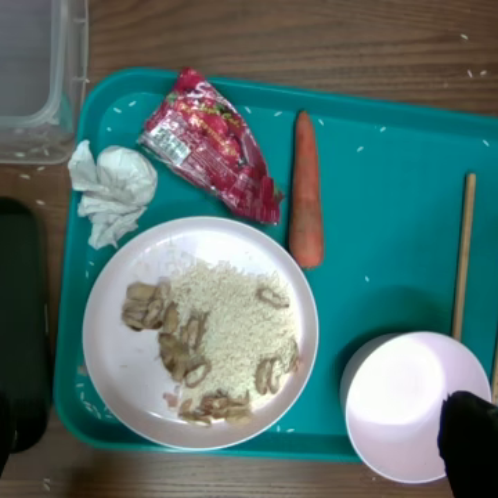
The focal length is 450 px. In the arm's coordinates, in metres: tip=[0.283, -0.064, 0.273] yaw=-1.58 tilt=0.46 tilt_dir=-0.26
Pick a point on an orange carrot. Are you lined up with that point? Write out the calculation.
Orange carrot: at (305, 226)
Spot straight below the gripper: (185, 289)
Gap right in the picture ≈ 0.094 m
Gap up in the picture ≈ 0.052 m
Picture right, in the arm's axes = (cos(yaw), sin(yaw)) = (cos(-1.58), sin(-1.58)) = (-0.009, -1.000)
Picture up, in the arm's axes = (-sin(yaw), cos(yaw)) = (1.000, -0.009)
Move = gap right × picture right + gap up × picture up = 0.094 × (-0.009, -1.000) + 0.052 × (1.000, -0.009) = (0.051, -0.094) m
Target = tip + move = (0.283, -0.064) + (0.051, -0.094) = (0.334, -0.158) m
Distance to move = √(0.051² + (-0.094)²) = 0.107 m
Lined up (within 0.02 m)? 0.107 ≥ 0.02, so no
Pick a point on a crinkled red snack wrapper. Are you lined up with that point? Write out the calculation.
Crinkled red snack wrapper: at (197, 137)
Spot straight below the gripper: (185, 289)
Gap right in the picture ≈ 0.008 m
Gap up in the picture ≈ 0.120 m
Picture right, in the arm's axes = (cos(yaw), sin(yaw)) = (cos(-1.58), sin(-1.58)) = (-0.009, -1.000)
Picture up, in the arm's axes = (-sin(yaw), cos(yaw)) = (1.000, -0.009)
Move = gap right × picture right + gap up × picture up = 0.008 × (-0.009, -1.000) + 0.120 × (1.000, -0.009) = (0.120, -0.009) m
Target = tip + move = (0.283, -0.064) + (0.120, -0.009) = (0.403, -0.073) m
Distance to move = √(0.120² + (-0.009)²) = 0.120 m
Lined up (within 0.02 m)? 0.120 ≥ 0.02, so no
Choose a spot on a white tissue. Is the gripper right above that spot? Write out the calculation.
White tissue: at (114, 184)
Spot straight below the gripper: (185, 289)
Gap right in the picture ≈ -0.054 m
Gap up in the picture ≈ 0.080 m
Picture right, in the arm's axes = (cos(yaw), sin(yaw)) = (cos(-1.58), sin(-1.58)) = (-0.009, -1.000)
Picture up, in the arm's axes = (-sin(yaw), cos(yaw)) = (1.000, -0.009)
Move = gap right × picture right + gap up × picture up = -0.054 × (-0.009, -1.000) + 0.080 × (1.000, -0.009) = (0.080, 0.053) m
Target = tip + move = (0.283, -0.064) + (0.080, 0.053) = (0.363, -0.011) m
Distance to move = √(0.080² + 0.053²) = 0.096 m
Lined up (within 0.02 m)? 0.096 ≥ 0.02, so no
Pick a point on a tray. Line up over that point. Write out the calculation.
Tray: at (400, 151)
Spot straight below the gripper: (185, 289)
Gap right in the picture ≈ 0.186 m
Gap up in the picture ≈ 0.119 m
Picture right, in the arm's axes = (cos(yaw), sin(yaw)) = (cos(-1.58), sin(-1.58)) = (-0.009, -1.000)
Picture up, in the arm's axes = (-sin(yaw), cos(yaw)) = (1.000, -0.009)
Move = gap right × picture right + gap up × picture up = 0.186 × (-0.009, -1.000) + 0.119 × (1.000, -0.009) = (0.117, -0.187) m
Target = tip + move = (0.283, -0.064) + (0.117, -0.187) = (0.400, -0.251) m
Distance to move = √(0.117² + (-0.187)²) = 0.221 m
Lined up before the move (within 0.02 m)? 0.221 ≥ 0.02, so no
